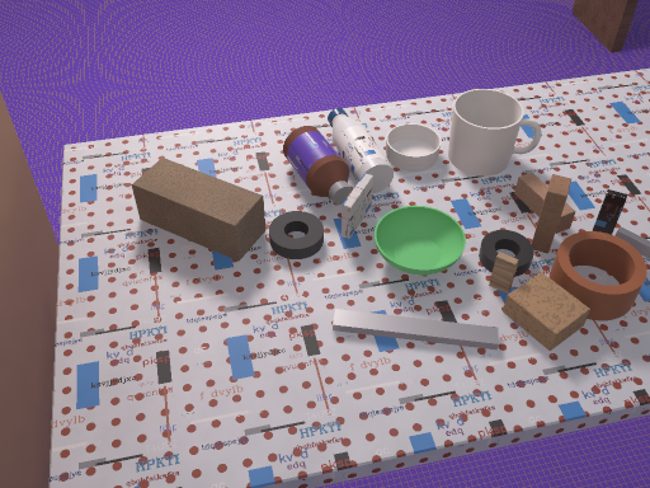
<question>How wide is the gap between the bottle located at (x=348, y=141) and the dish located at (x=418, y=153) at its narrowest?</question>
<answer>0.018 m.</answer>
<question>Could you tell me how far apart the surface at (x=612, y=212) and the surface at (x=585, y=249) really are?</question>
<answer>0.066 m.</answer>
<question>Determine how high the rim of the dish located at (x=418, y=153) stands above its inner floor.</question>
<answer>0.026 m.</answer>
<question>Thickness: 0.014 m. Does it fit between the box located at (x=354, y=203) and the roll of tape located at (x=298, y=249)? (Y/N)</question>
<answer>Y.</answer>
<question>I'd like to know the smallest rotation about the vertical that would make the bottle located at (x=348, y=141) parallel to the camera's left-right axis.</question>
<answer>70°.</answer>
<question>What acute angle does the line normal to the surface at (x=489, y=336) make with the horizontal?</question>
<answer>89°.</answer>
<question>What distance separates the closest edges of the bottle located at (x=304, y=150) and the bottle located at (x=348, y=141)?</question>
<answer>0.008 m.</answer>
